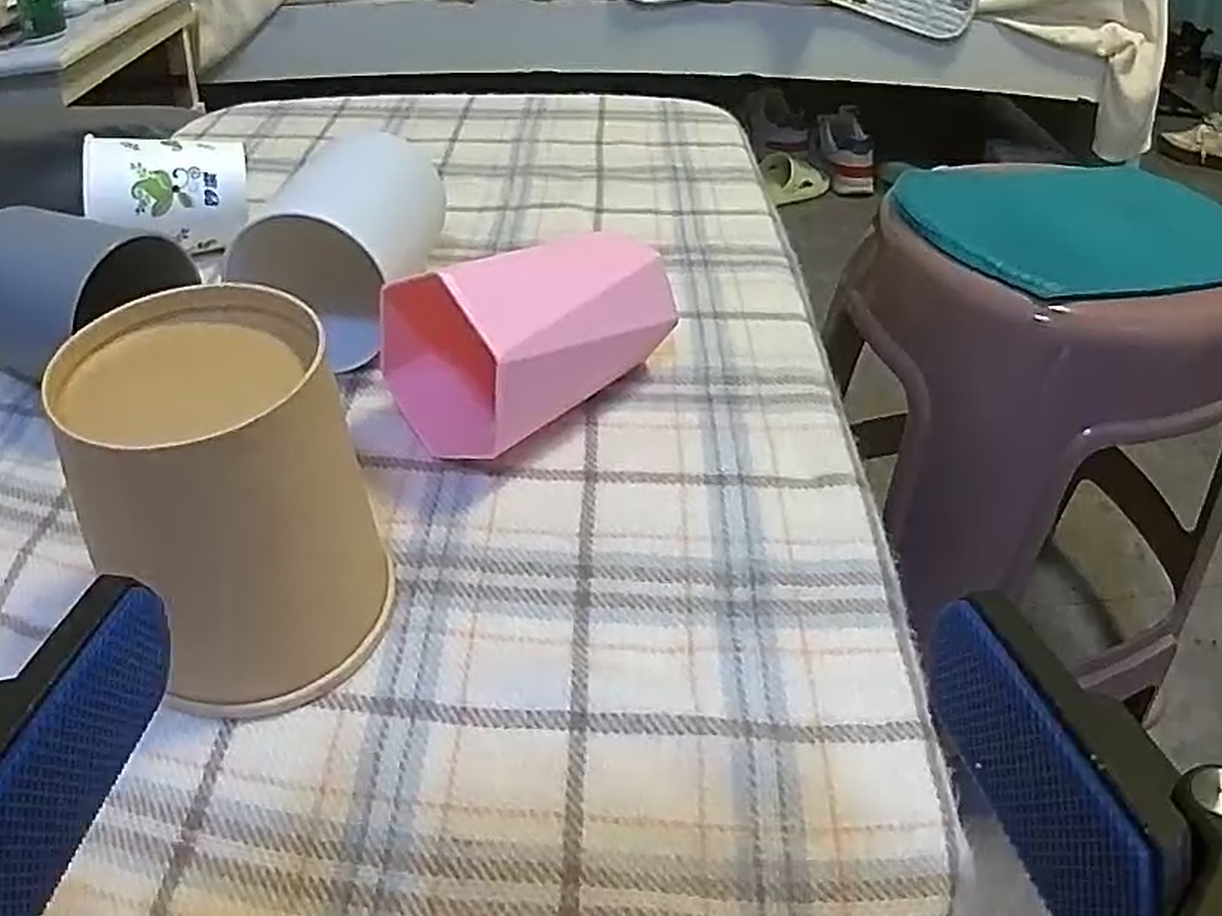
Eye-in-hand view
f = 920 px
Someone sharing the camera's viewpoint is told to glance toward the white cup at (360, 214). With 12 o'clock straight ahead, should they glance nearer 3 o'clock or 9 o'clock?

9 o'clock

If the teal cushion at (1053, 233) gets towed away from the middle of the image, which side goes first, right or left?

right

Measuring in pixels up from the bottom edge of the photo, is the white cup at (360, 214) at a greater height than the brown cardboard cup at (195, 407)?

yes

Assuming they are the same real size, which would fill less of this camera's frame, the white cup at (360, 214) or the brown cardboard cup at (195, 407)?

the white cup

If a ripple spread out evenly in all directions from the camera, which object would it pass second, the brown cardboard cup at (195, 407) or the white cup at (360, 214)?

the white cup

